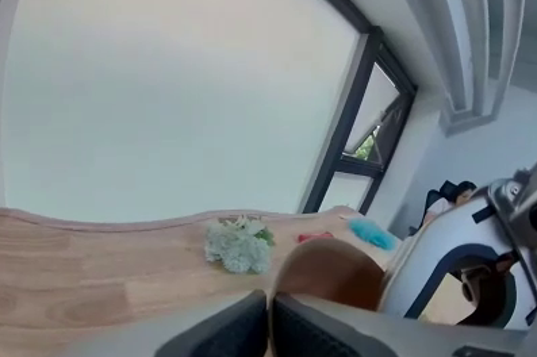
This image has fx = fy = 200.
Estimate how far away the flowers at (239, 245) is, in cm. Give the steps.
True size ≈ 13.6 cm
Edges: (204, 245), (272, 245)
Apparent size = 272 - 204 = 68 px
Distance = focal length * true size / apparent size = 200 * 13.6 / 68 = 40.0 cm
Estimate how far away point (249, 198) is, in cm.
107.5
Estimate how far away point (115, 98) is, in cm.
55.1
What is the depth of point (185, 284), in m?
0.322
